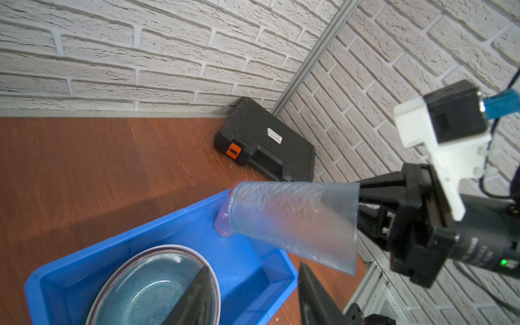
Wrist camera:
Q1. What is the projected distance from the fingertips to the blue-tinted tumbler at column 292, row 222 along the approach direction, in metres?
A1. 0.077

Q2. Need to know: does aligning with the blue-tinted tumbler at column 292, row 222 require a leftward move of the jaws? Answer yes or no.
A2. no

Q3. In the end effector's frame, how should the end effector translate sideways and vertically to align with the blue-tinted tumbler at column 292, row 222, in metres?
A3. 0.039 right, 0.037 down

